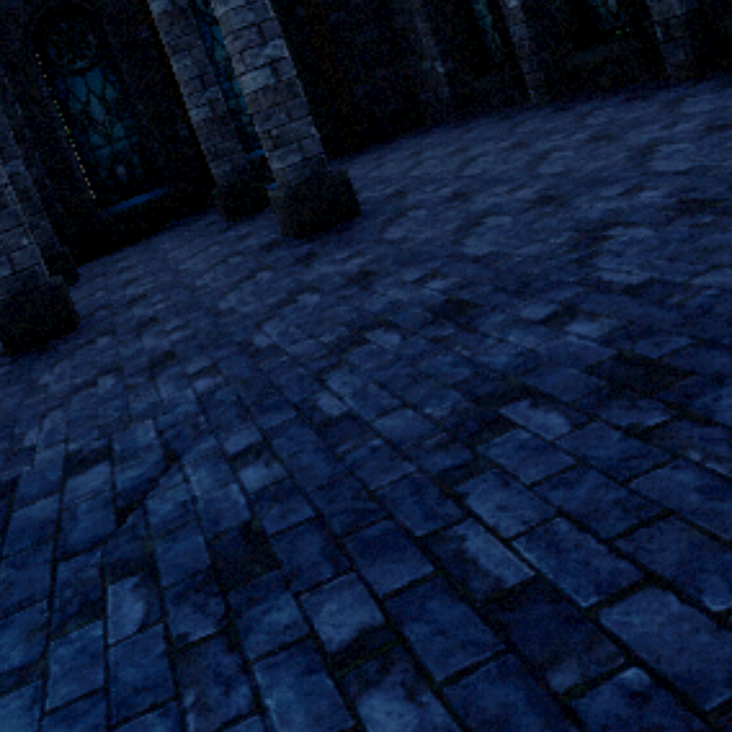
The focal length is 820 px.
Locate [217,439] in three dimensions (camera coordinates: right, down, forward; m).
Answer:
(-0.69, 0.31, 3.77)

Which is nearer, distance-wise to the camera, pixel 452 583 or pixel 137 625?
pixel 452 583

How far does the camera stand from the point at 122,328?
7.00 m

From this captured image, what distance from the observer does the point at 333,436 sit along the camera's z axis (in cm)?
339

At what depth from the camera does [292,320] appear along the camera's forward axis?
5312mm

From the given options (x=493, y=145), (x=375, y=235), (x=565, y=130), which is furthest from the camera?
(x=493, y=145)

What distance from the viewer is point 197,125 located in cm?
1153

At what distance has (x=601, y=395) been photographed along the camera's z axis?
3.00 metres

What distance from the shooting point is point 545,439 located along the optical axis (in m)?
2.84

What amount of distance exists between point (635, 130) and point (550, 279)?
3943 millimetres

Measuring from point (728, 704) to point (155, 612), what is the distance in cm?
156

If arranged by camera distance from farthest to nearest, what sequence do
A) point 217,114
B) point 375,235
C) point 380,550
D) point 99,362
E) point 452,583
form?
point 217,114
point 375,235
point 99,362
point 380,550
point 452,583

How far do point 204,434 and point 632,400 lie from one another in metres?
1.91

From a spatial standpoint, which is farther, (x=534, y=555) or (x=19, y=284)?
(x=19, y=284)

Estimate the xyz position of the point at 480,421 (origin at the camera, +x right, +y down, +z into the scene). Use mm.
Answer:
(388, 173, 3107)

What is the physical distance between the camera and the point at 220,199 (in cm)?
1174

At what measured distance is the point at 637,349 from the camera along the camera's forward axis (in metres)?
3.26

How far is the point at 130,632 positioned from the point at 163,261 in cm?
831

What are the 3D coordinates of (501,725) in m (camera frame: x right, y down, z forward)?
(0.25, 0.69, 1.81)

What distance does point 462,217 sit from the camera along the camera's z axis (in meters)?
6.56

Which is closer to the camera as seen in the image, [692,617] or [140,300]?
[692,617]

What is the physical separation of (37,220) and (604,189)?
817 cm

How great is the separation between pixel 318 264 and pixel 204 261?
273 centimetres
